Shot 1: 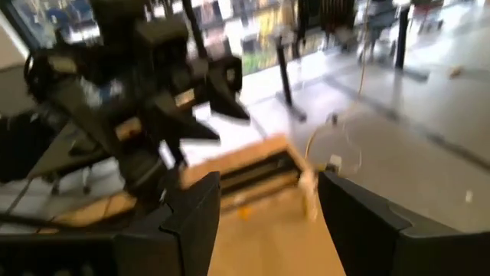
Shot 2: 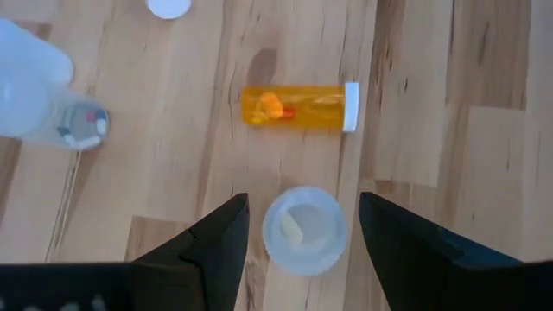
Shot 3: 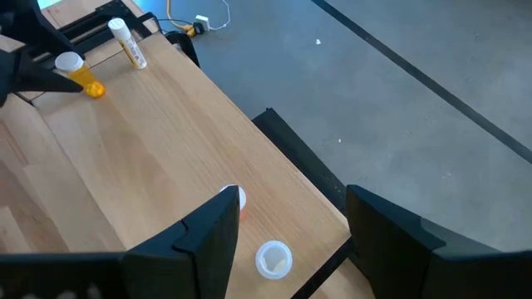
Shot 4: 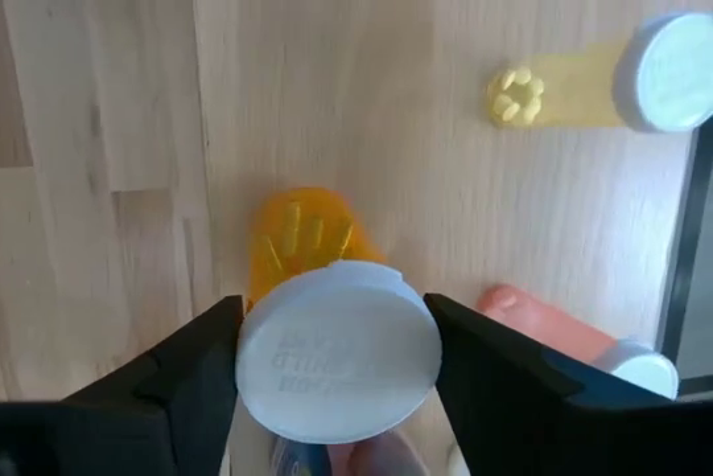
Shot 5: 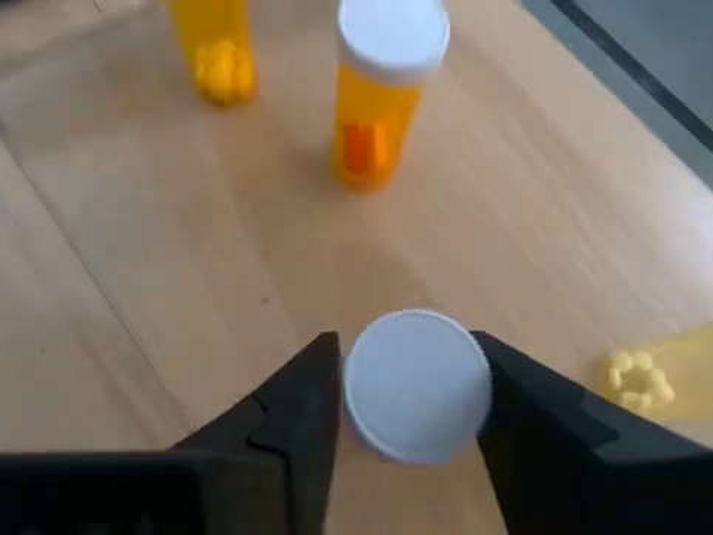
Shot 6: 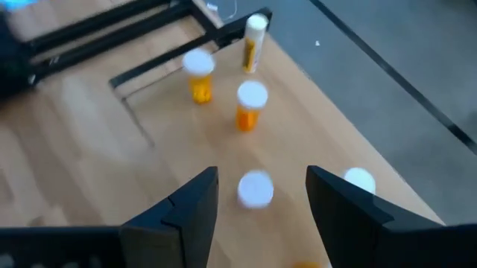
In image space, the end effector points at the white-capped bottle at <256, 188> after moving down.
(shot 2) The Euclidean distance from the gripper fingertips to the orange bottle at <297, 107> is 68 mm.
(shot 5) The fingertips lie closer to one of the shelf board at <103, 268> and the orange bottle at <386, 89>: the orange bottle.
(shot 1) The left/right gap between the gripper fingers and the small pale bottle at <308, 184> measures 66 mm right.
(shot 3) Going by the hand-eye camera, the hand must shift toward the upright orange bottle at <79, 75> up.
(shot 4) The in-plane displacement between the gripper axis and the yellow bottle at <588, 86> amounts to 67 mm right and 54 mm up.
